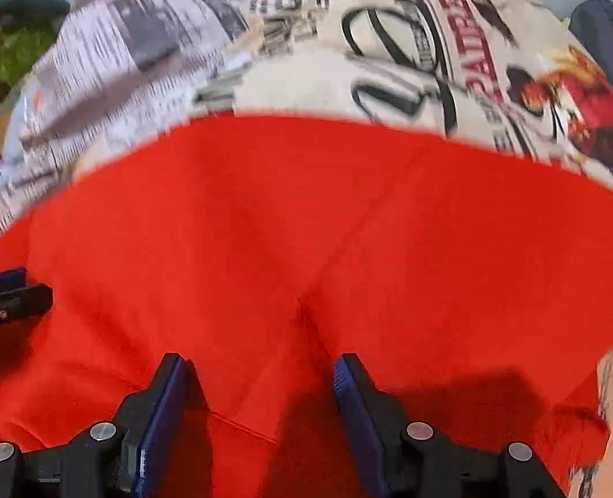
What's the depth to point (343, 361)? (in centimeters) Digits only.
10.5

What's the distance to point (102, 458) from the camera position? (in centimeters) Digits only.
5.6

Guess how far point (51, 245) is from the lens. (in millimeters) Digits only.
201

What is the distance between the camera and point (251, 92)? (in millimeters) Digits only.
222

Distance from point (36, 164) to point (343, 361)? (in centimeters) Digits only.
47.9

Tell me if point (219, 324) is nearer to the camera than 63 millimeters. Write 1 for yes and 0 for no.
0

